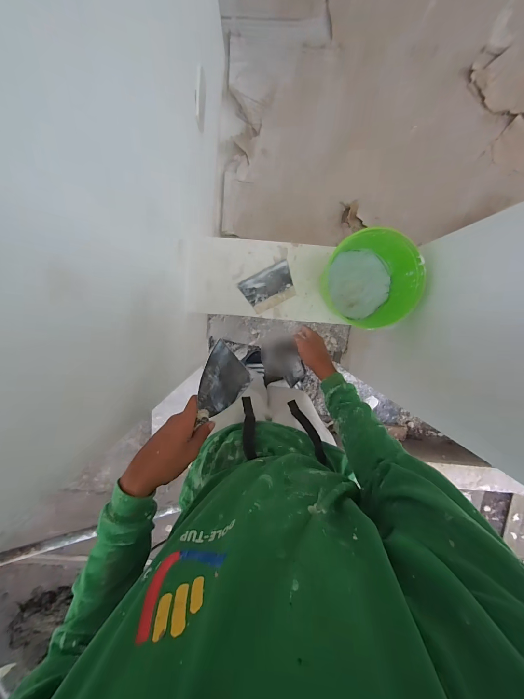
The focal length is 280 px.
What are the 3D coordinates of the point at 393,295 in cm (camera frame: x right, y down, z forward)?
(32.5, -13.4, 69.5)

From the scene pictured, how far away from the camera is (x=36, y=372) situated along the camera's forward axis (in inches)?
14.67

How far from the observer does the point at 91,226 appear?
0.444 metres

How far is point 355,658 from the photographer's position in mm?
173

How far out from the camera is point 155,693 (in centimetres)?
17.0

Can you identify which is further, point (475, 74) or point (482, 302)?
point (475, 74)

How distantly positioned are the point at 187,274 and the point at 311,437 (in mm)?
507

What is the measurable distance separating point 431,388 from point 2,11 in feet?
2.693

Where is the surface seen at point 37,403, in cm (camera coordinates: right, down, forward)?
(-30.2, 7.3, 37.6)

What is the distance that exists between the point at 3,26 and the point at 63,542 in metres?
0.796

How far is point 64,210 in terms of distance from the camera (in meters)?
0.404

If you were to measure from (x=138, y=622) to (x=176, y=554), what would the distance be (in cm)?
5.8

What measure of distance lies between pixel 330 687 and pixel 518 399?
1.265 ft

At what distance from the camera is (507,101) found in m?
0.980

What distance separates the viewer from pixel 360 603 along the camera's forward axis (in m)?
0.200

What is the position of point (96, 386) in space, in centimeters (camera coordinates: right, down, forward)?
(-27.8, 6.2, 47.0)

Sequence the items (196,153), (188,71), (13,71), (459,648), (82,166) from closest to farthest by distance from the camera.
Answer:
(459,648), (13,71), (82,166), (188,71), (196,153)

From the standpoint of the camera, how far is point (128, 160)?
48.4cm

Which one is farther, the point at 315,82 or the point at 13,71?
the point at 315,82

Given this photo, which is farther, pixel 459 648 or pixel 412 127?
pixel 412 127

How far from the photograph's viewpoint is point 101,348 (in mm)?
474

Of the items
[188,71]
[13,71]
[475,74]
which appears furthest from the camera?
[475,74]

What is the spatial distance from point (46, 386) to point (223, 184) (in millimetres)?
939
